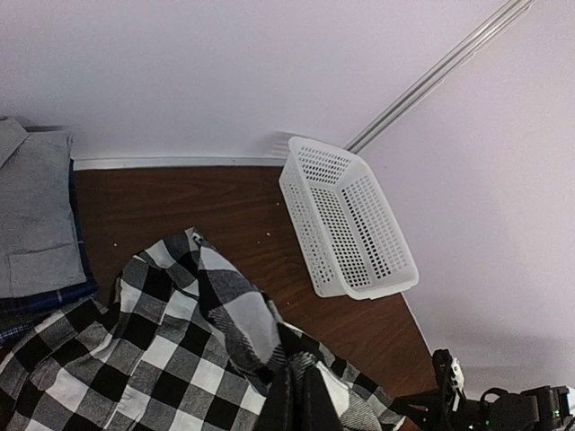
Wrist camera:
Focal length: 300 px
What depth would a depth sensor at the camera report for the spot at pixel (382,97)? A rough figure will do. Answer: 68cm
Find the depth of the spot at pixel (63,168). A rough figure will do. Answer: 28cm
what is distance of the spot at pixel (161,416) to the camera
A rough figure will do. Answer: 29cm
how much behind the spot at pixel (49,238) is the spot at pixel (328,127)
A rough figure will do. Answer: 48cm
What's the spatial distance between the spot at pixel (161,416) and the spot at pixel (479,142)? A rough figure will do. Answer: 80cm
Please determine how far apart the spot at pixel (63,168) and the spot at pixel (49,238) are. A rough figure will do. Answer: 10cm
